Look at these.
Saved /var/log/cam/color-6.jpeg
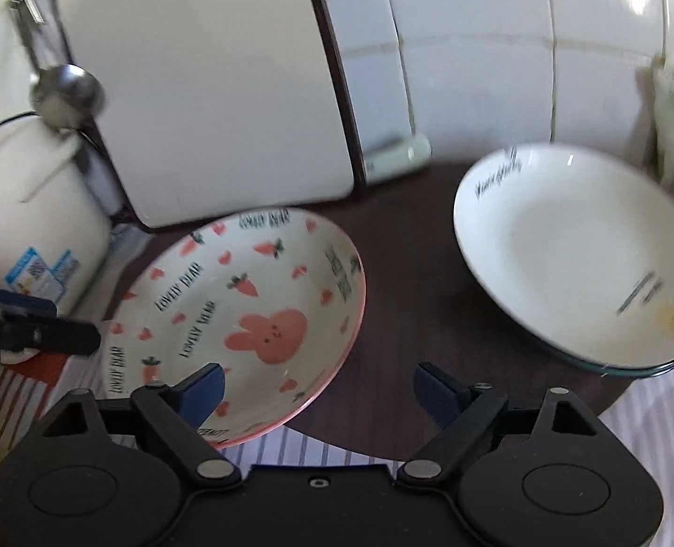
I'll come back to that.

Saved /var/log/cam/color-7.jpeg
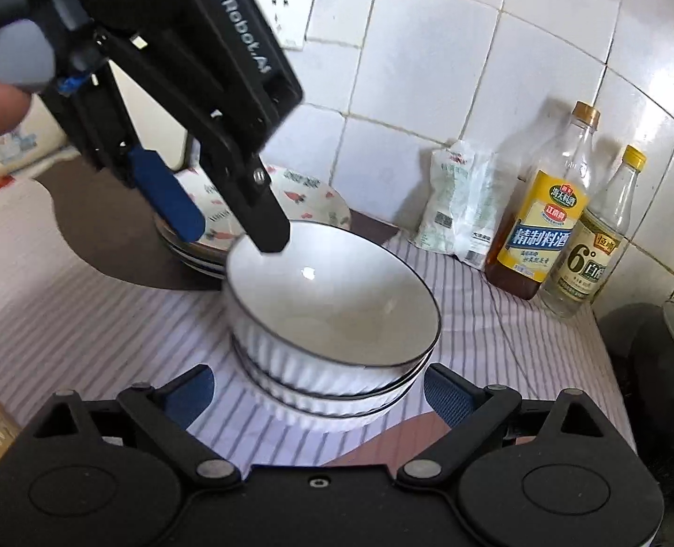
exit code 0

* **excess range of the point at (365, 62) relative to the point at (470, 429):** 319 millimeters.
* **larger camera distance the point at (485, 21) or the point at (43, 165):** The point at (43, 165).
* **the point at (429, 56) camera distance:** 360 millimeters.
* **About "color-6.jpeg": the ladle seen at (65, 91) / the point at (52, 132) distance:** 49 millimeters.
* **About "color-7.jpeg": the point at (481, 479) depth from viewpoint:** 50 millimeters.
